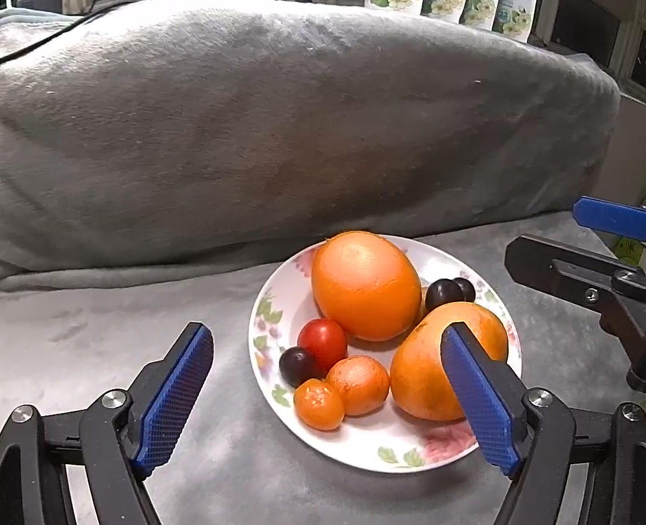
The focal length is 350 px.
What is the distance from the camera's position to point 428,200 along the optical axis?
12.18 inches

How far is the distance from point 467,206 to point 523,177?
0.077m

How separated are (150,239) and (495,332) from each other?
23.6 cm

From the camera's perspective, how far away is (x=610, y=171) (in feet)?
1.331

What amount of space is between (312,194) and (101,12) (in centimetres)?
20.4

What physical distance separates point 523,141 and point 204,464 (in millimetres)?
374

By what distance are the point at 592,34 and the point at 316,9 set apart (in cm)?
174.3

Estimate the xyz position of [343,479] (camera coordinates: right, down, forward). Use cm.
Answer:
(1.1, 12.4, 17.3)

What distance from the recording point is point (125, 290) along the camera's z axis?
250 mm

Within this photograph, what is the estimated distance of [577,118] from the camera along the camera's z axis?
0.289 meters

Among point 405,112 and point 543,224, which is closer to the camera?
point 405,112

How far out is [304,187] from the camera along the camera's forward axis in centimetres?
24.4

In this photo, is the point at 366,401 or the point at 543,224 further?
the point at 543,224

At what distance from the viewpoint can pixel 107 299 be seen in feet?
0.792

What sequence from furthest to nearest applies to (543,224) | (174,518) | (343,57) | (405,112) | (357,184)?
(543,224) > (357,184) > (405,112) > (343,57) > (174,518)

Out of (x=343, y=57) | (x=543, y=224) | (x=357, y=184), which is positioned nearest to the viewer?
(x=343, y=57)

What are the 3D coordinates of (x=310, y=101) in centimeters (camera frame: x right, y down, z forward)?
(-0.8, -9.8, 19.9)

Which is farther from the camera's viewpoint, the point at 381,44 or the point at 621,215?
the point at 381,44

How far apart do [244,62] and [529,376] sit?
0.948 feet

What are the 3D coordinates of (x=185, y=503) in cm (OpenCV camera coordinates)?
(-7.6, 13.6, 15.2)

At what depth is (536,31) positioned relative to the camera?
3.204 ft

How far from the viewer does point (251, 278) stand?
27.4 centimetres

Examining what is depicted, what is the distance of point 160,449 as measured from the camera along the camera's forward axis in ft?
0.240
